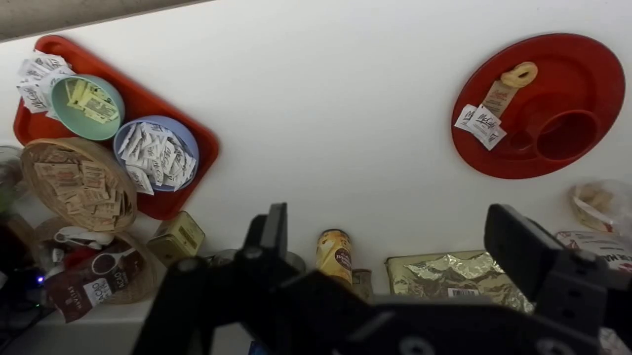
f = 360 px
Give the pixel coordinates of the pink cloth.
No pink cloth in view, so I can't say.

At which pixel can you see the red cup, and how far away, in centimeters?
x=567, y=135, 61.5 cm

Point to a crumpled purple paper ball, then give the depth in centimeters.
I can't answer that: there isn't a crumpled purple paper ball in the photo.

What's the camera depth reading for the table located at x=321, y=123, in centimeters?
Close to 67.4 cm.

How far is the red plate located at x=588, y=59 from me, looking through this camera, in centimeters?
I'd say 55.4 cm.

